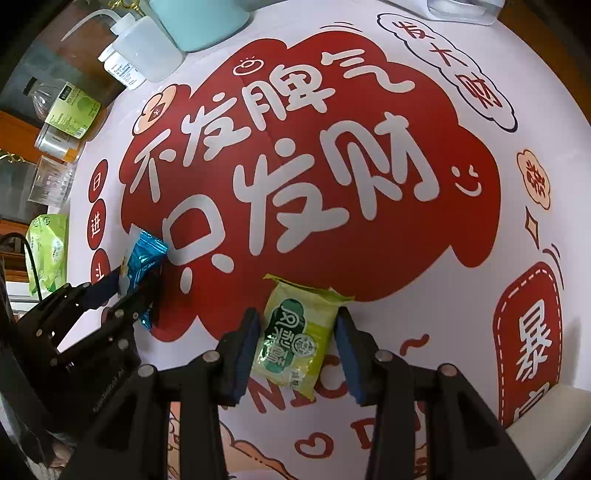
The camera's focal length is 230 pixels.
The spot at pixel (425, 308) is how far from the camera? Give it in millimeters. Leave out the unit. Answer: 117
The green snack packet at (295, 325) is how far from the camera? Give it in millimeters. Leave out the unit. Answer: 110
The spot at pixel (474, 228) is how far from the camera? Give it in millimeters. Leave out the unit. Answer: 115
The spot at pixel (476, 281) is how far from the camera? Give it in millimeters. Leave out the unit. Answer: 111
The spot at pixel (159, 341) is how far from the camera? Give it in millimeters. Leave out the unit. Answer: 152
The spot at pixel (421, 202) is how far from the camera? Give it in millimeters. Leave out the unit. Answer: 124
